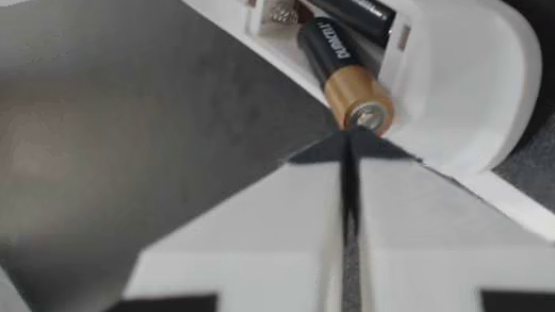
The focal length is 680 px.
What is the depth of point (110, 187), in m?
0.37
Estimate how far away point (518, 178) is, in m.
0.18
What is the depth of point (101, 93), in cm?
35.0
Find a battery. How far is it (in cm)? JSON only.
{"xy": [360, 102], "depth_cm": 16.2}
